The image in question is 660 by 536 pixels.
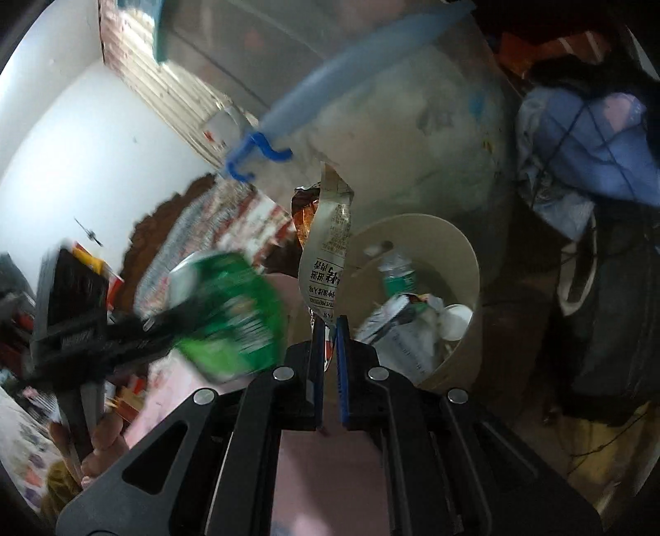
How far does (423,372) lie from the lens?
13.8 centimetres

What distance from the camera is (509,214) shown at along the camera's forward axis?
342 millimetres

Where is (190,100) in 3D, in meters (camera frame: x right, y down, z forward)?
(-1.023, -1.210, 1.374)

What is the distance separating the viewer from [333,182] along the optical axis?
13.2 cm

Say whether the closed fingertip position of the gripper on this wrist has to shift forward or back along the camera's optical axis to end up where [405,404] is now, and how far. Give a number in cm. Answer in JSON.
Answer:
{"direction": "back", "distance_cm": 7.4}

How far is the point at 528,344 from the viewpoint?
261 millimetres

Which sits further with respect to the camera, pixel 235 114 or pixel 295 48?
pixel 235 114

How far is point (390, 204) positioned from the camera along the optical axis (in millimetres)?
310

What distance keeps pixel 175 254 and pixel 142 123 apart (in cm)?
147.8

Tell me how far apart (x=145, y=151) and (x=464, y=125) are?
2.709m

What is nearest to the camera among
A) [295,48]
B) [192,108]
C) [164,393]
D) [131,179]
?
[295,48]

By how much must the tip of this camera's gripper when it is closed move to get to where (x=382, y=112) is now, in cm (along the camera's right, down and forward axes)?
(4.7, -17.6, 6.9)

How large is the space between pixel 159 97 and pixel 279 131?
2360 millimetres

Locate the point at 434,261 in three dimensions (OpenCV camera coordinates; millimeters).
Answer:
(108, -4, 247)

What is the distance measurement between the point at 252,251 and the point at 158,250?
1.810m

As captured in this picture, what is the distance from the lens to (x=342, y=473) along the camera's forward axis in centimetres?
14.4

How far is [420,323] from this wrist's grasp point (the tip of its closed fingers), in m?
0.068

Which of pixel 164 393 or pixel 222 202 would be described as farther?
pixel 222 202

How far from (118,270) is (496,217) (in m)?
2.721

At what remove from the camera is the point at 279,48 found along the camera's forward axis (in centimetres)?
23.8

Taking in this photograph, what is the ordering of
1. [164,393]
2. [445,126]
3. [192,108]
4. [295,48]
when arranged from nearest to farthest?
1. [445,126]
2. [295,48]
3. [164,393]
4. [192,108]

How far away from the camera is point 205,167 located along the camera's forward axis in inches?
87.17

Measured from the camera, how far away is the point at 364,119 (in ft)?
0.696

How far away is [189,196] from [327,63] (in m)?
2.430

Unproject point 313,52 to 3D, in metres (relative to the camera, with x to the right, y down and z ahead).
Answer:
(-0.020, -0.262, 0.232)

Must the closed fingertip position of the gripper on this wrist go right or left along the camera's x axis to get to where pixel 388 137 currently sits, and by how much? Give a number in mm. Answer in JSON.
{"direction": "right", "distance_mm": 57}

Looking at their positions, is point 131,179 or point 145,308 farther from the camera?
point 131,179
